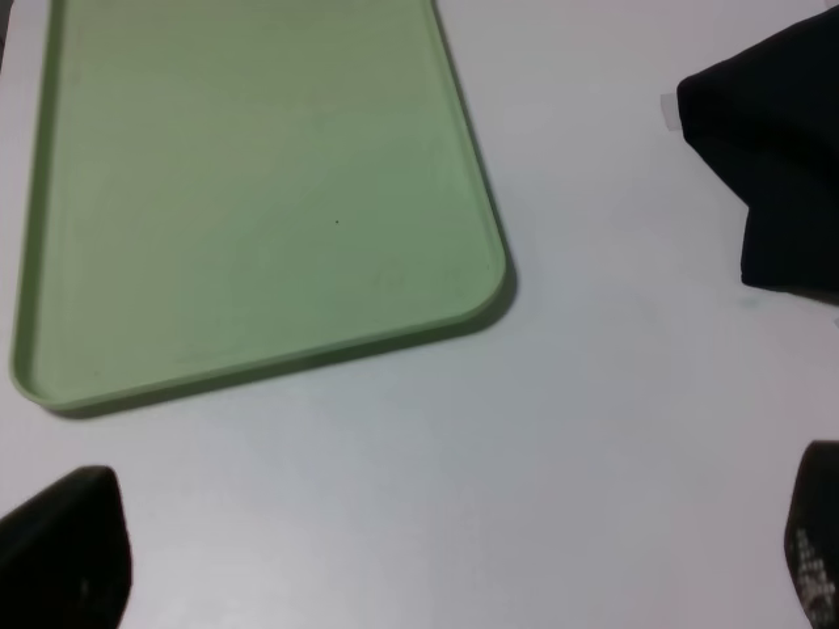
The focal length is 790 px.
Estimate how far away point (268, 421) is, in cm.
39.1
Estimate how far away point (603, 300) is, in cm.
40.4
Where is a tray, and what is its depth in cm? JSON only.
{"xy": [260, 197], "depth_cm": 45.9}
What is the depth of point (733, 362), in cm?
37.8
